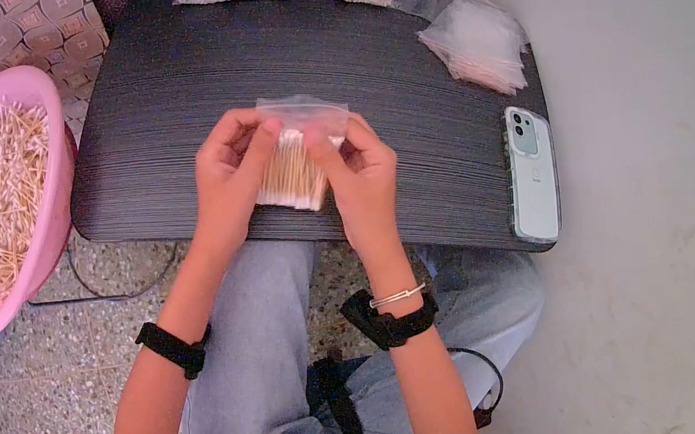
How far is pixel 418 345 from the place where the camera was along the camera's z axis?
0.292 metres

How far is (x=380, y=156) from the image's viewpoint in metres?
0.280

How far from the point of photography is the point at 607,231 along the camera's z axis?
0.361m

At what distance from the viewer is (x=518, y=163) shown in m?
0.369

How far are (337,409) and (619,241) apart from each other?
452mm

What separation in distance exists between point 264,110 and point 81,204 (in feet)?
0.744

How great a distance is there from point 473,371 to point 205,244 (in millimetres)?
372

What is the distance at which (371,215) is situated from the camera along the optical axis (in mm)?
280

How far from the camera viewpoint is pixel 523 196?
365 millimetres

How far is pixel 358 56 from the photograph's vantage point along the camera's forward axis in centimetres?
36.3

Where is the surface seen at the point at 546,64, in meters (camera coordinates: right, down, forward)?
(0.291, -0.242, 0.408)

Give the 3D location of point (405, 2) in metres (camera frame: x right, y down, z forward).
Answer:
(0.078, -0.297, 0.391)

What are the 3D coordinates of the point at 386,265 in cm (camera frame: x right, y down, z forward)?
(3.4, 4.2, 29.5)

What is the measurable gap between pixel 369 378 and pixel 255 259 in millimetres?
259

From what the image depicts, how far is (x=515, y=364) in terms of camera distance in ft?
1.911

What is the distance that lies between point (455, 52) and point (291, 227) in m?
0.288

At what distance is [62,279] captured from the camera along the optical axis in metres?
0.675
